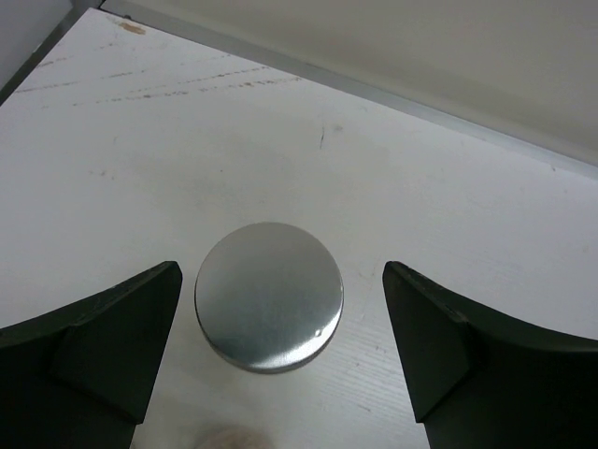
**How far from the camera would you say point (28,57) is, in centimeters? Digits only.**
38.8

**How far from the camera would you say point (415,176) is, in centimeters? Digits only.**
33.8

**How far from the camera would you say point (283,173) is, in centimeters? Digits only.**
33.0

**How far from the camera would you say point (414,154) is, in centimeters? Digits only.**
34.7

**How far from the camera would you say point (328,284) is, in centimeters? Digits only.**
14.2

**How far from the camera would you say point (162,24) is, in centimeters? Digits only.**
40.2

